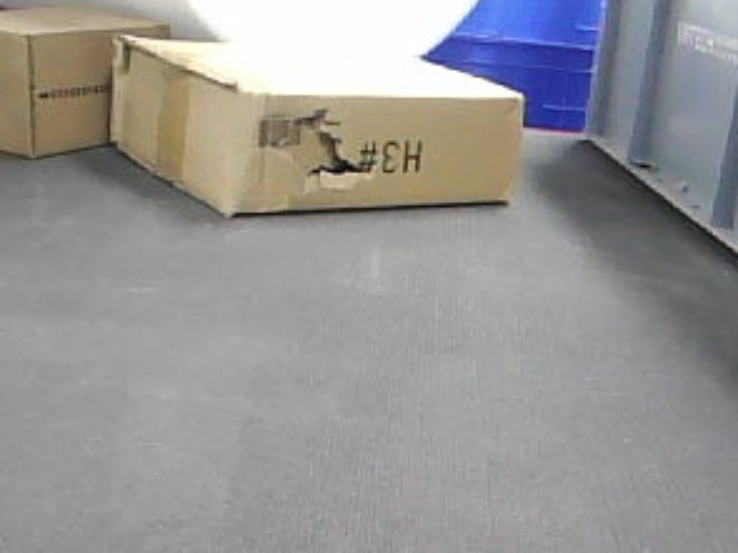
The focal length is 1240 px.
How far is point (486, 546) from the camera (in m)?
0.46
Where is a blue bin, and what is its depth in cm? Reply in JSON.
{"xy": [531, 36], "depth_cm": 153.7}
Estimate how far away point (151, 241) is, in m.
0.79
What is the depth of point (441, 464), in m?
0.52
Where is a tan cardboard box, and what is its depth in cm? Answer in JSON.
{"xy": [258, 131], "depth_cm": 84.2}
